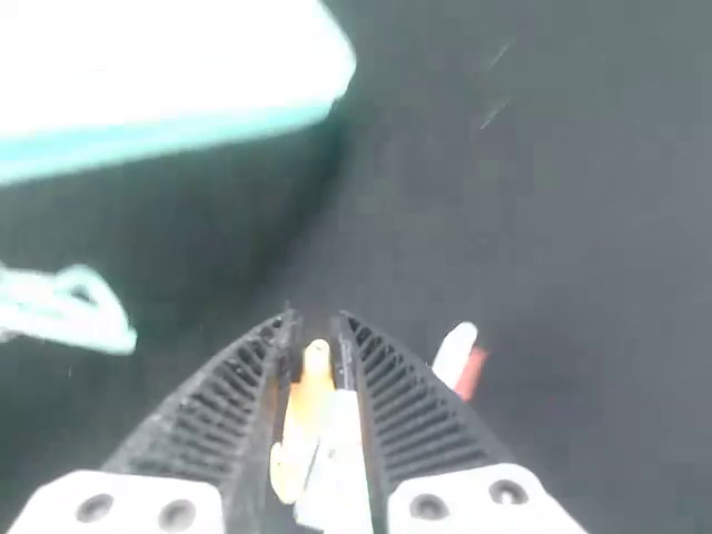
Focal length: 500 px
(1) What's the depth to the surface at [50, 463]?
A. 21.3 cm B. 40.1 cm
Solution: A.
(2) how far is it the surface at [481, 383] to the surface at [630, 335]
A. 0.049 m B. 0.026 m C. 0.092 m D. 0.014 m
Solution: C.
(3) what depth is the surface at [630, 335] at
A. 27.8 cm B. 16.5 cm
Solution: A.
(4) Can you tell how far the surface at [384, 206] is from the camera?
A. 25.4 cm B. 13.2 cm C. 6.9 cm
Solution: A.
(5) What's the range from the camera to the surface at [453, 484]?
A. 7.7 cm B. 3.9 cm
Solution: A.
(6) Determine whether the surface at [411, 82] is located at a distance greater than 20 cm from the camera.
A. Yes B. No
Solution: A.
